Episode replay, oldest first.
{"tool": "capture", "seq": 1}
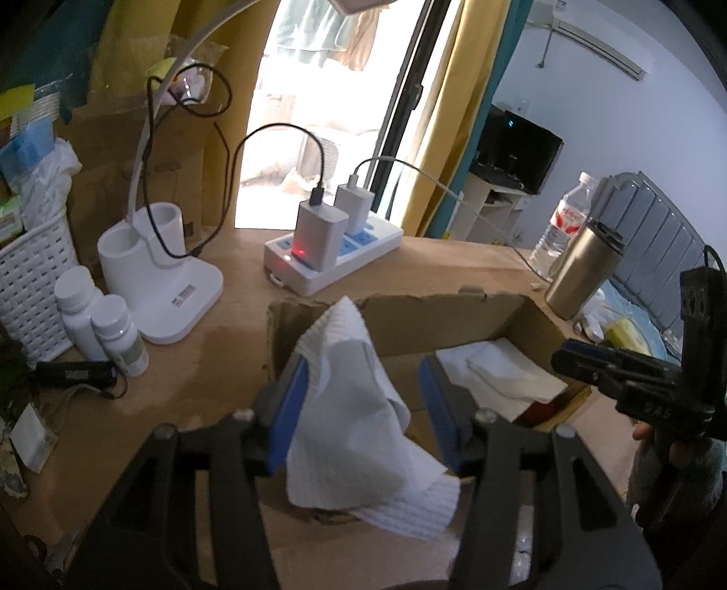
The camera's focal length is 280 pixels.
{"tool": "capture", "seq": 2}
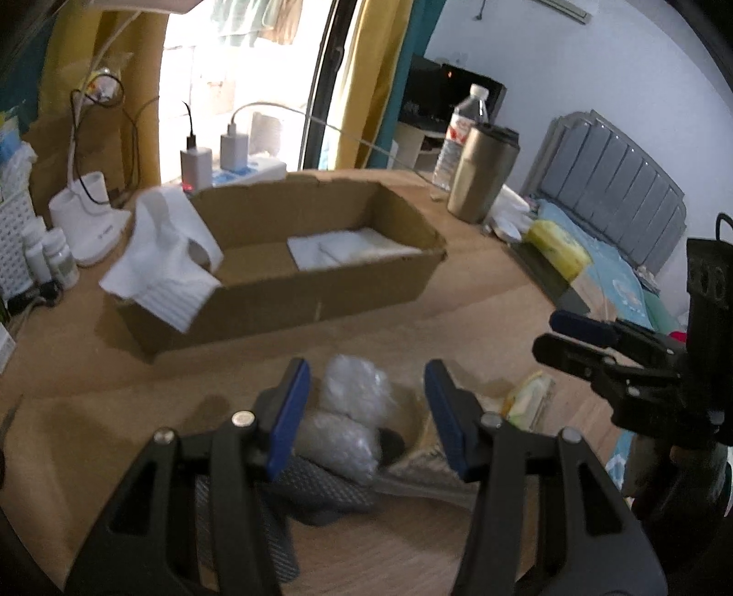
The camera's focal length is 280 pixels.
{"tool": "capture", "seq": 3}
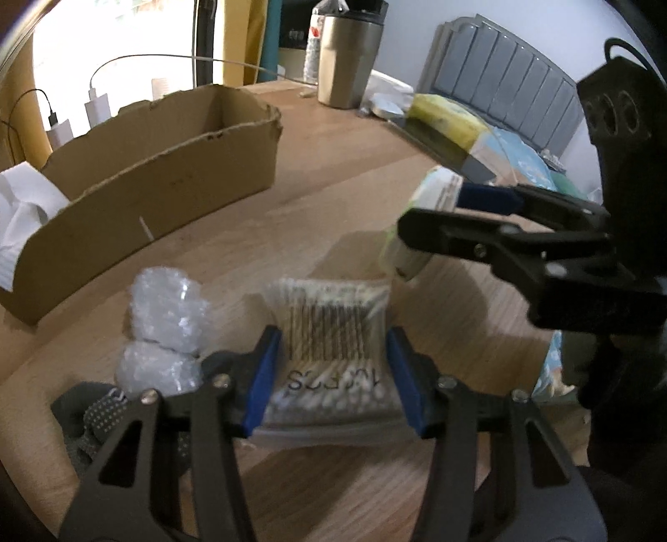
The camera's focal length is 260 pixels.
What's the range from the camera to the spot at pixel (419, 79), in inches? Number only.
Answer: 59.4
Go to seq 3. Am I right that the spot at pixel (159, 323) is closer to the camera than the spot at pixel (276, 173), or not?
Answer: Yes.
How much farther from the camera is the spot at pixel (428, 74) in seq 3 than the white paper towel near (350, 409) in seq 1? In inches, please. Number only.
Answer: 51.8
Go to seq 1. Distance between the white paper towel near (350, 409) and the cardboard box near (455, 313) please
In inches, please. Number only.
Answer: 5.6
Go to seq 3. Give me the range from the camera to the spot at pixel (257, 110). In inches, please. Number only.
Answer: 6.8
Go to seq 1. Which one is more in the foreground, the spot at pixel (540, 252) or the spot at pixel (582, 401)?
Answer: spot at pixel (582, 401)
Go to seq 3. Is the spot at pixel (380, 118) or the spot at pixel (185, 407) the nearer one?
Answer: spot at pixel (185, 407)
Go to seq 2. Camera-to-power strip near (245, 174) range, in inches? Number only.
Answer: 13.6
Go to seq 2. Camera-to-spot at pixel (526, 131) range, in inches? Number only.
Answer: 60.3
